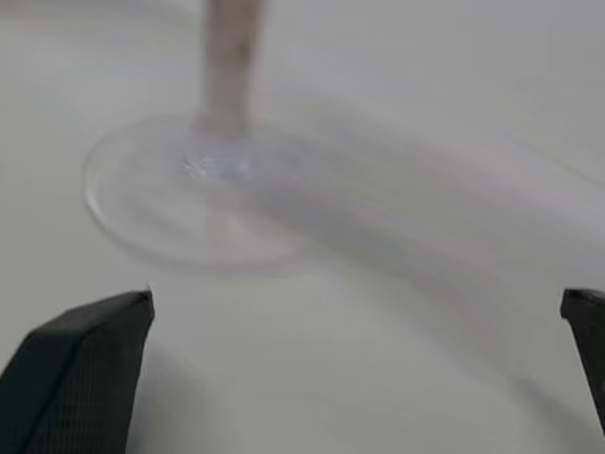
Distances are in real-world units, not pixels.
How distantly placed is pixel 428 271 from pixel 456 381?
0.038 metres

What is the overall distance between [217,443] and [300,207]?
7.6cm

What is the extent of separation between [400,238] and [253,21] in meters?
0.063

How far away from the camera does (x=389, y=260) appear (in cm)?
14.9

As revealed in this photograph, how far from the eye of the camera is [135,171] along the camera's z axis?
0.526ft

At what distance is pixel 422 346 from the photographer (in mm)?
124

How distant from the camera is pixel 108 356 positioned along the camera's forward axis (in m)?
0.078

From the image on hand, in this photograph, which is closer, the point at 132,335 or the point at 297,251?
the point at 132,335

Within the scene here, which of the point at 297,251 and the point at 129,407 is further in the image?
the point at 297,251

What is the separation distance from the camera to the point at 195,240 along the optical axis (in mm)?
144

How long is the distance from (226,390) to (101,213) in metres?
0.061

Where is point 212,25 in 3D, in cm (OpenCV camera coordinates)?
(-1.9, -4.2, 13.2)

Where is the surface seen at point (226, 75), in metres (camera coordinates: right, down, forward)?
(-0.017, -0.034, 0.141)

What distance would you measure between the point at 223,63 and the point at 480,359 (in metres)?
0.083

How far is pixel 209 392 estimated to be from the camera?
0.106 meters

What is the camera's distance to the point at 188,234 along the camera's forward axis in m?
0.146

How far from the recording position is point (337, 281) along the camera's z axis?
141 mm

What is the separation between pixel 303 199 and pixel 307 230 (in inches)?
0.50

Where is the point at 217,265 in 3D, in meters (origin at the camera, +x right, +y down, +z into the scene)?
(-0.019, 0.009, 0.140)

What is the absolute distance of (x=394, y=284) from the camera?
0.466 feet
